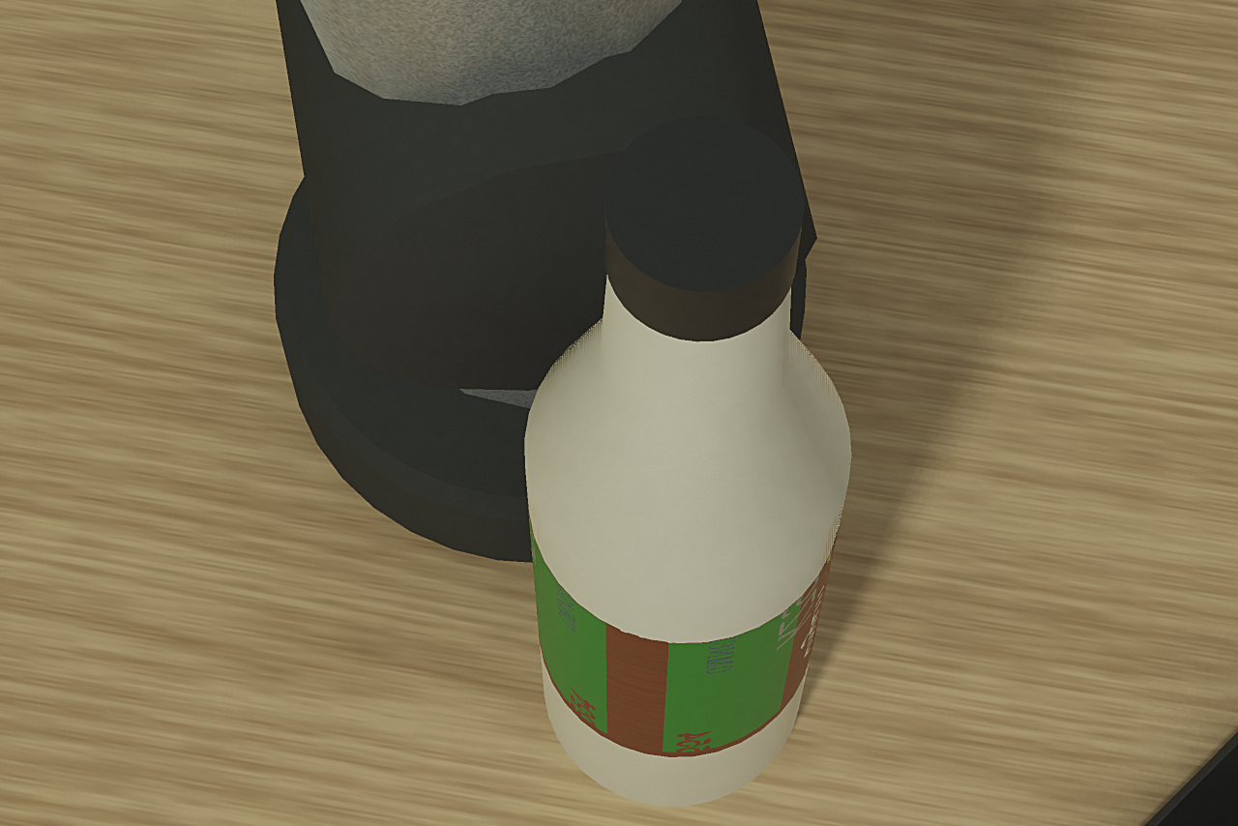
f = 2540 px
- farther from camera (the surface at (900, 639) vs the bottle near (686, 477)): The surface at (900, 639)
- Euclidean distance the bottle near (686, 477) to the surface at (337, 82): 4 in
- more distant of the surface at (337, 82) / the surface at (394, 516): The surface at (394, 516)
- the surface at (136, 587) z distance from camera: 24 in
